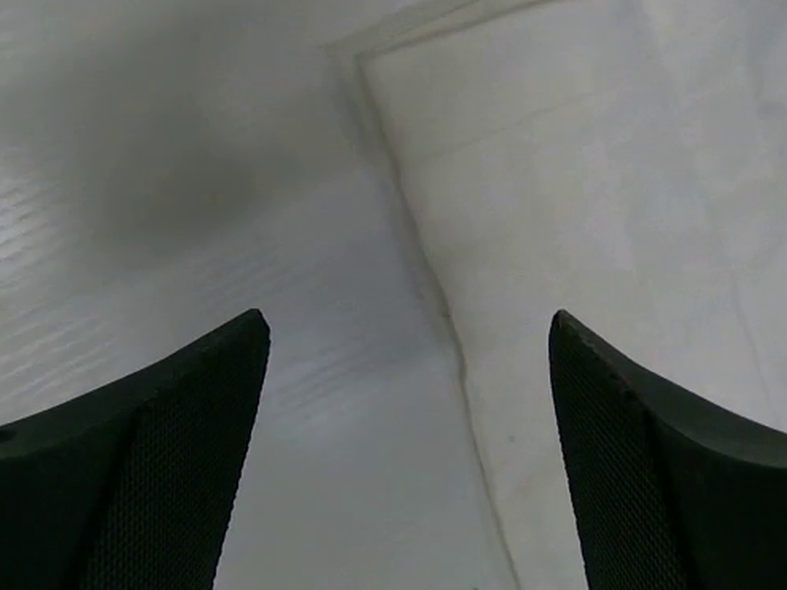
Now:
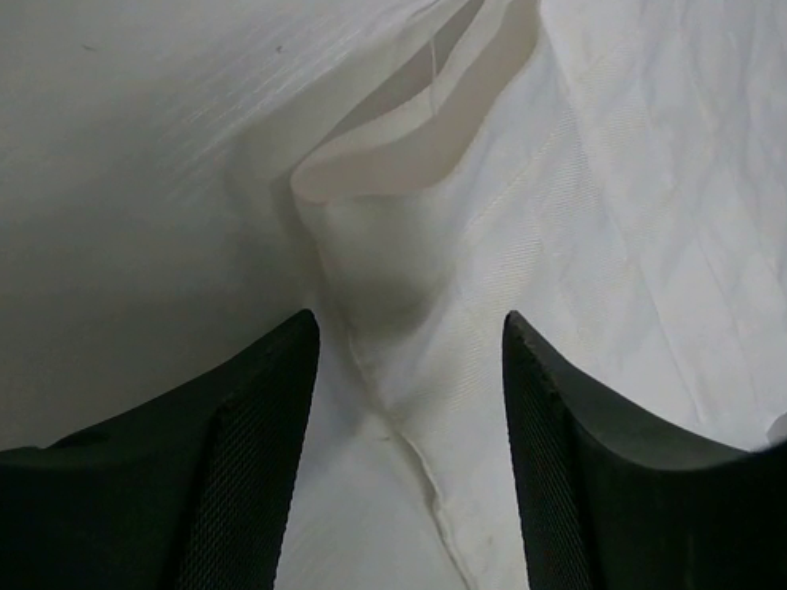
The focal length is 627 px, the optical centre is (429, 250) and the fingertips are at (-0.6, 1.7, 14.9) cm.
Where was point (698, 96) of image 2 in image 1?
out of view
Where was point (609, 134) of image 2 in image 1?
[702, 106]
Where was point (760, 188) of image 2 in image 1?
out of view
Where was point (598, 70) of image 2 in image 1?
[693, 41]
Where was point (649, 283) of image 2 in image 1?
[733, 266]
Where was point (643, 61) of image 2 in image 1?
[747, 44]
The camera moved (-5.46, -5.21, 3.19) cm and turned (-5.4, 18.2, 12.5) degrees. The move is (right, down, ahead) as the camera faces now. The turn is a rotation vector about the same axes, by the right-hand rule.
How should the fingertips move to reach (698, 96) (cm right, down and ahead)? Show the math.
Same point in image 1: out of view, so can't triangulate
Depth ≈ 26.3 cm
Right of the camera = (x − centre x) × depth ÷ focal length = (698 − 429) × 26.3 ÷ 627 = 11.3 cm
Down from the camera = (y − centre y) × depth ÷ focal length = (96 − 250) × 26.3 ÷ 627 = -6.5 cm
Offset = (right, down, depth) − fingertips = (11.3, -6.5, 26.3) − (-0.6, 1.7, 14.9) = (11.9, -8.2, 11.4) cm
Between the fingers? no
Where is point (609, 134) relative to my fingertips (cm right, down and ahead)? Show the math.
Same point in image 1: (702, 106)
Lens distortion: small
Without the rotation = (702, 106) rotated by (5.4, -18.2, -12.5) degrees = (452, 23)
Parallax in x = 452 − 609 = -157 px
Pixels from centre = 452 − 429 = 23 px
Depth = (focal length × move right − pixels from centre × move ahead) ÷ parallax = (627 × (-5.46) − 23 × 3.19) ÷ (-157) = (-3423.42 − 73.37) ÷ (-157) = -3496.79 ÷ (-157) = 22.3 cm
Right of the camera = (x − centre x) × depth ÷ focal length = (609 − 429) × 22.3 ÷ 627 = 6.4 cm
Down from the camera = (y − centre y) × depth ÷ focal length = (134 − 250) × 22.3 ÷ 627 = -4.1 cm
Offset = (right, down, depth) − fingertips = (6.4, -4.1, 22.3) − (-0.6, 1.7, 14.9) = (7.0, -5.8, 7.4) cm
Between the fingers? no
